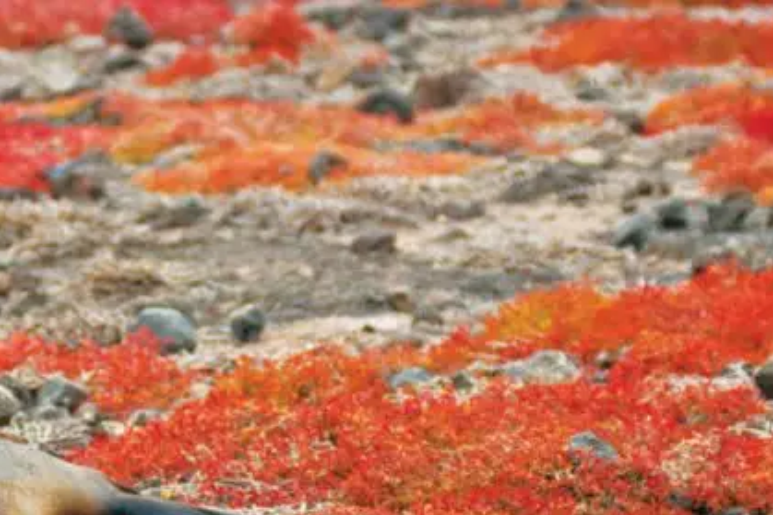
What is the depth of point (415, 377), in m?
14.562
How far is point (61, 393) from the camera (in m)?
14.641
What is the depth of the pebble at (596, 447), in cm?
1225.0
